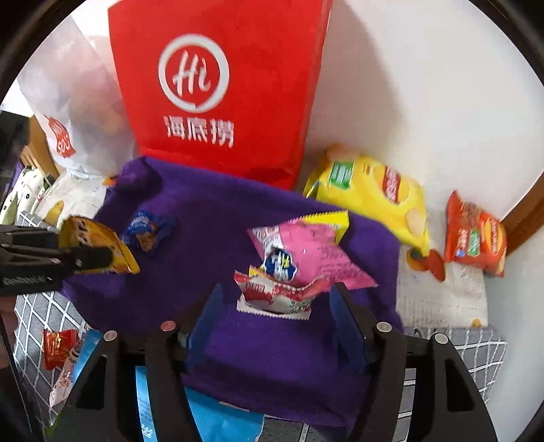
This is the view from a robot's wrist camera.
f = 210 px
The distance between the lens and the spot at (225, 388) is 12.0 cm.
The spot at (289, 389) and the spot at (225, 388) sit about 5.7 cm from each other.
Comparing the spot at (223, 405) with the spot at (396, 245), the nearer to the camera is the spot at (223, 405).
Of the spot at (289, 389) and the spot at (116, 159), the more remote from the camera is the spot at (116, 159).
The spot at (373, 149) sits 26.7 cm from the camera.
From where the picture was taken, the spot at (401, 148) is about 24.9 cm away.
